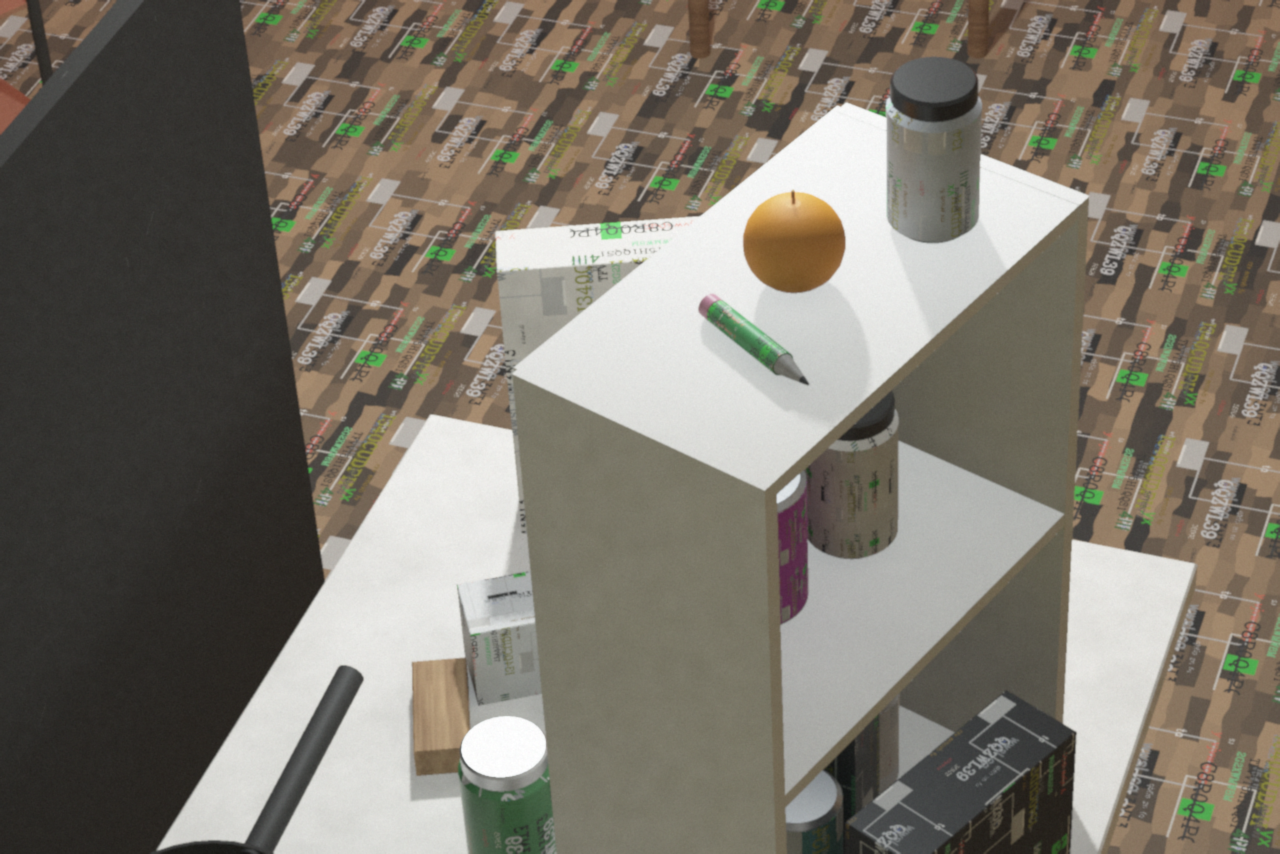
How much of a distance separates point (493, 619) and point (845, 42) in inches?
83.04

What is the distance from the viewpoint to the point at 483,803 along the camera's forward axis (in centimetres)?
232.6

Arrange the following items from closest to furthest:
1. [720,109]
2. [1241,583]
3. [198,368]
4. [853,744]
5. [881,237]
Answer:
1. [881,237]
2. [853,744]
3. [198,368]
4. [1241,583]
5. [720,109]

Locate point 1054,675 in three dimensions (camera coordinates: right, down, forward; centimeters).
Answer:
(30.5, 18.3, 240.7)

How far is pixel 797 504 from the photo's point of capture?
217.1cm

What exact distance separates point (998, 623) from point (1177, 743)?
1.083 meters

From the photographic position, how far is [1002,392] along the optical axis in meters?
2.277

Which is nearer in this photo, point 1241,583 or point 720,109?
point 1241,583

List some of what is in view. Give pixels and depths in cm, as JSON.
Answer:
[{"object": "marker", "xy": [750, 338], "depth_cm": 201.8}, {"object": "jar", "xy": [506, 789], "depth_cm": 231.6}]

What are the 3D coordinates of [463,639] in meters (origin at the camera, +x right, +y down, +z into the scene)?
(-0.141, 0.170, 2.610)

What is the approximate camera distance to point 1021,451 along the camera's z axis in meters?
2.298

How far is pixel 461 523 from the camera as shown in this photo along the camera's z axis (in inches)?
108.41

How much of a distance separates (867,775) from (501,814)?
26.9 centimetres

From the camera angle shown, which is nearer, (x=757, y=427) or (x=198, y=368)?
(x=757, y=427)

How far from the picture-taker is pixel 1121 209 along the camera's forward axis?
4.173 m

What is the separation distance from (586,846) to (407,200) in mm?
2094

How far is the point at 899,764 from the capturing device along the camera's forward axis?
2495 mm

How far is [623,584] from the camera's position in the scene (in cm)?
207.2
